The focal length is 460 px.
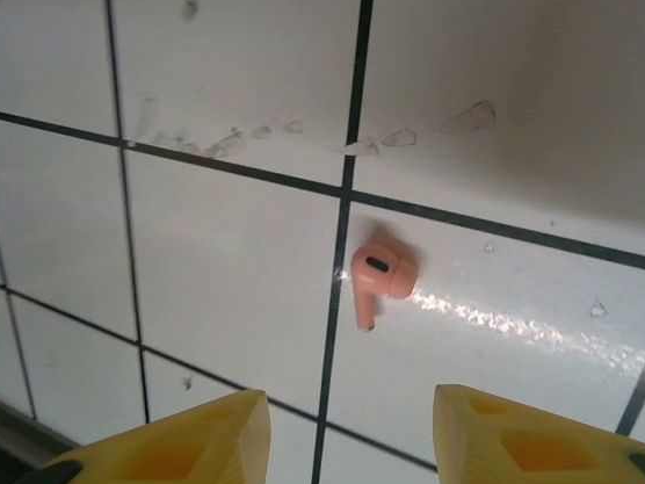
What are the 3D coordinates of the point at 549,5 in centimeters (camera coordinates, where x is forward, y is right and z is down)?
(11.0, 5.6, -5.8)

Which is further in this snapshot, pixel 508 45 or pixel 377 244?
pixel 377 244

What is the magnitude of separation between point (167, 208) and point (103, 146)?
0.038 m

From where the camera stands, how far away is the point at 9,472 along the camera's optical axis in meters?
0.339

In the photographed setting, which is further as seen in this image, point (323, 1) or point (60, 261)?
point (60, 261)

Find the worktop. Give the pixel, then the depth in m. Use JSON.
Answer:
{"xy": [224, 248], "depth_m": 0.183}

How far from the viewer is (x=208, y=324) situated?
0.202 meters

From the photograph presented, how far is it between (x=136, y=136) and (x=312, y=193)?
0.079 m

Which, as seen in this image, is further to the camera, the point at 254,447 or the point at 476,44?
the point at 476,44

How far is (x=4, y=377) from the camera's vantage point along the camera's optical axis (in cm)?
30.4

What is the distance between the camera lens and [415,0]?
0.123 metres

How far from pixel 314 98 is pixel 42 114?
134 millimetres

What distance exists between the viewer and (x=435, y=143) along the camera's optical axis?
133 millimetres

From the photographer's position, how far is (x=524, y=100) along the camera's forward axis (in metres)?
0.119

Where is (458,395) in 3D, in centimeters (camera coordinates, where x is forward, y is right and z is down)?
(8.2, 2.5, 2.8)

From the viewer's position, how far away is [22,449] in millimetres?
330

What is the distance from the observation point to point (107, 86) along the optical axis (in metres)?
0.181

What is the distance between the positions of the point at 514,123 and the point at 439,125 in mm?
21
